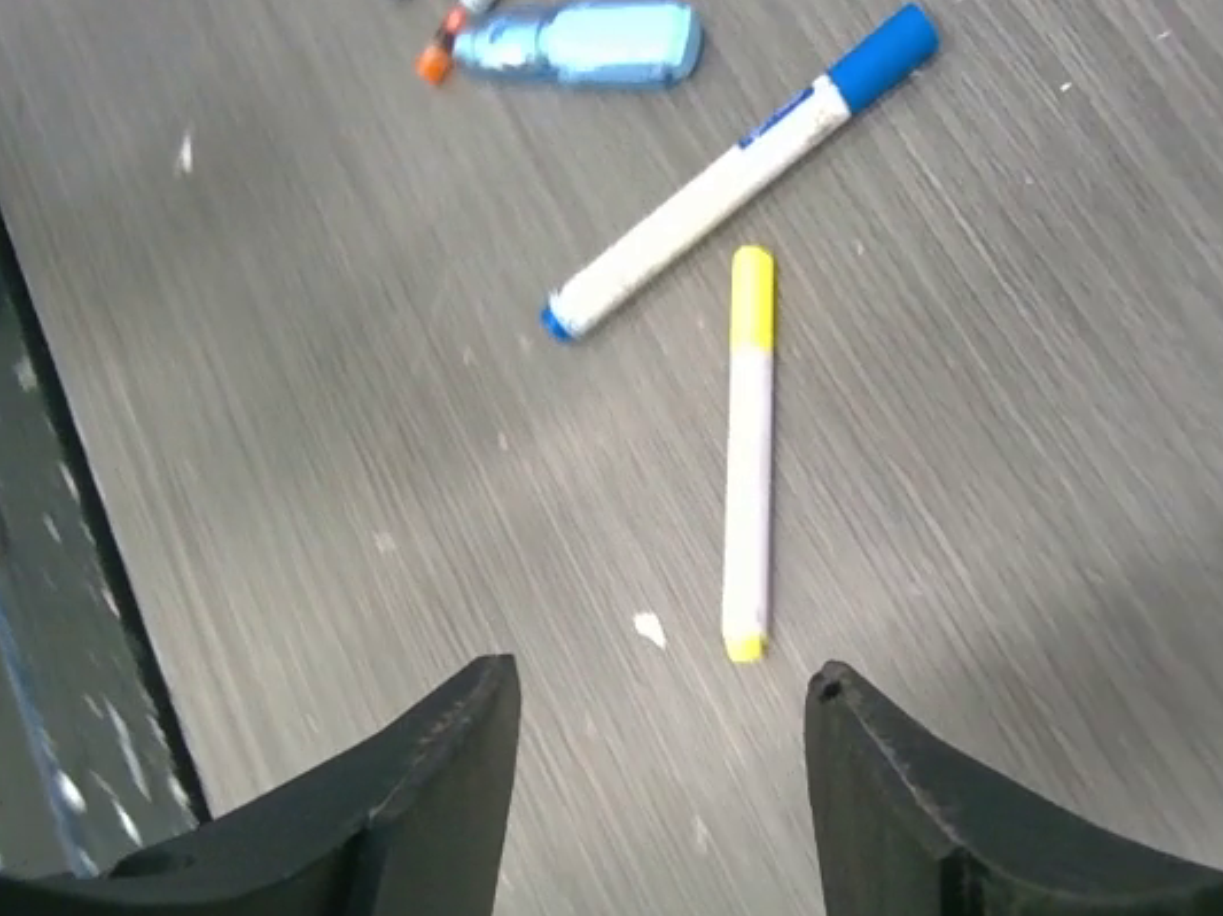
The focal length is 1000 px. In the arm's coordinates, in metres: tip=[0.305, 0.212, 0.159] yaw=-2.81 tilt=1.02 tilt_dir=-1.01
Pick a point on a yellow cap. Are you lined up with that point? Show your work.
Yellow cap: pixel (749, 260)
Going straight down, the gripper lands at: (837, 673)
Offset right in the picture: about -0.022 m
Offset up in the picture: about 0.123 m
Picture right, in the arm's axes = (cos(yaw), sin(yaw)) = (cos(-2.81), sin(-2.81)) = (-0.946, -0.326)
Picture up, in the arm's axes = (-sin(yaw), cos(yaw)) = (0.326, -0.946)
Move = offset right * picture right + offset up * picture up = -0.022 * (-0.946, -0.326) + 0.123 * (0.326, -0.946) = (0.061, -0.109) m
Target = tip + move = (0.305, 0.212) + (0.061, -0.109) = (0.366, 0.103) m
Distance to move = sqrt(0.061^2 + (-0.109)^2) = 0.125 m
Lined up (within 0.02 m)? 0.125 >= 0.02, so no
